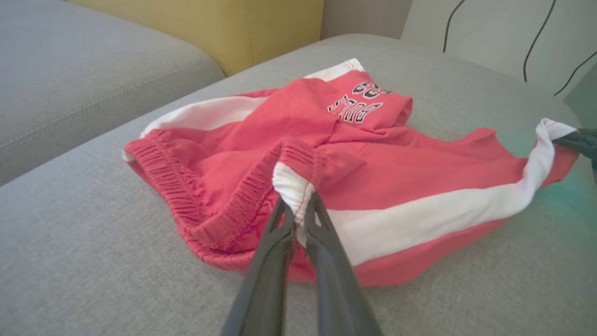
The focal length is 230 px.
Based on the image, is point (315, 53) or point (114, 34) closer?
point (315, 53)

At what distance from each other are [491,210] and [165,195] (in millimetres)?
193

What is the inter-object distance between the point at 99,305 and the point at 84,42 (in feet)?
1.850

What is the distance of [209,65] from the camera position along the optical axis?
1.637 ft

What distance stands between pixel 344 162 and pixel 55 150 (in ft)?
1.382

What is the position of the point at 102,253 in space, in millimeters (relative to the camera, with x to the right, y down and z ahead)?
(-124, 48, 140)

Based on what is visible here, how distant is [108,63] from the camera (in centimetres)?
38.5

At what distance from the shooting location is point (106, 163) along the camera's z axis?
0.655 feet

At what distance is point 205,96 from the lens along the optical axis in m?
0.291

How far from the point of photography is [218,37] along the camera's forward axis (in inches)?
19.58

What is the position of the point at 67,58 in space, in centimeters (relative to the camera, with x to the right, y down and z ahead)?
(-41.0, -21.2, 37.9)

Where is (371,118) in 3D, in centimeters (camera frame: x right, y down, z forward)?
(6.1, -5.0, 19.1)

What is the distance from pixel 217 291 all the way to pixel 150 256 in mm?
50

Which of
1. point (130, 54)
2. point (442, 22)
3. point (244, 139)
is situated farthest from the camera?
point (442, 22)

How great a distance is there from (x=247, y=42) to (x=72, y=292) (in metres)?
0.512

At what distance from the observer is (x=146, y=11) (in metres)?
0.588

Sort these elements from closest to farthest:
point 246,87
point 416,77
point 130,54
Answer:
point 246,87 < point 416,77 < point 130,54

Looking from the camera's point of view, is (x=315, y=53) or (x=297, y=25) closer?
(x=315, y=53)

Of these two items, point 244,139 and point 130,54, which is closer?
point 244,139

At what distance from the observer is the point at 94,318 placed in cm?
11.5

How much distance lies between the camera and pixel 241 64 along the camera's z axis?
52.1 cm

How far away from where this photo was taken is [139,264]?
136 millimetres
